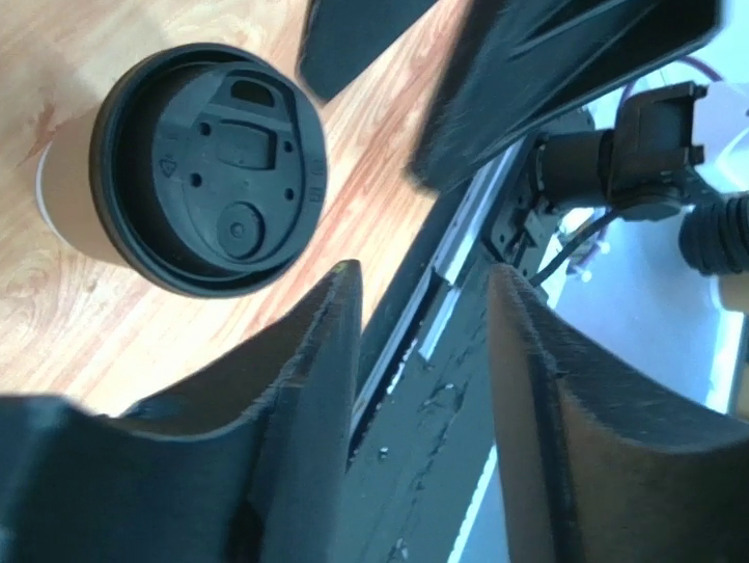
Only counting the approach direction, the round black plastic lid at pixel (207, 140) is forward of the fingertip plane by 6.9 cm.
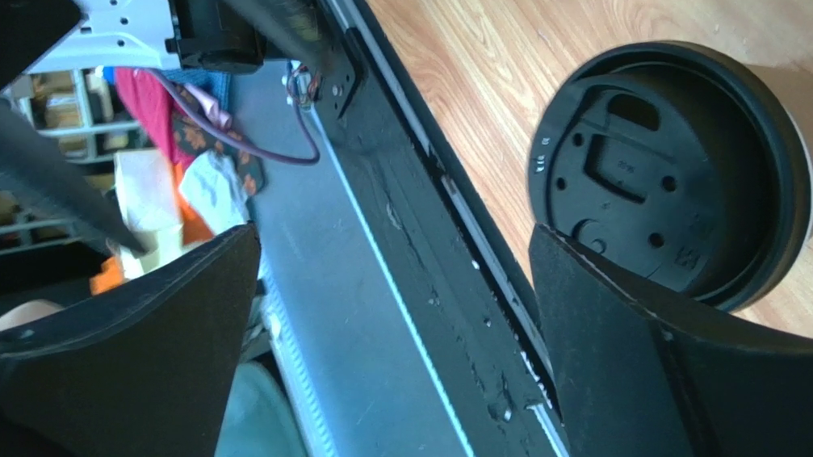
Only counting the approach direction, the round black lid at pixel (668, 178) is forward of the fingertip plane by 1.2 cm.
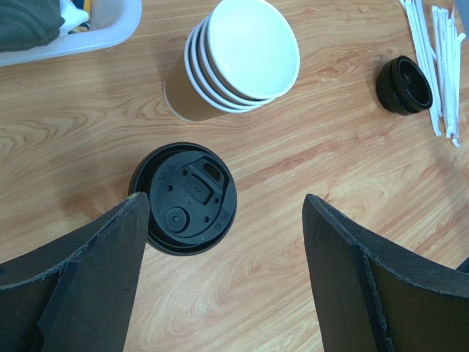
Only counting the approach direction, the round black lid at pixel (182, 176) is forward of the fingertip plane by 8.9 cm.
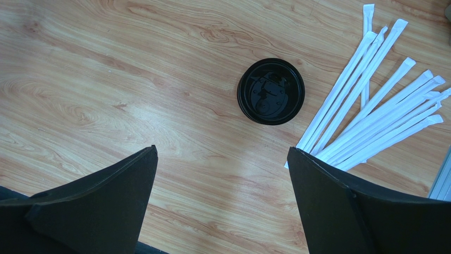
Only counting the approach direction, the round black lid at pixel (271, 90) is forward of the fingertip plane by 16.2 cm.
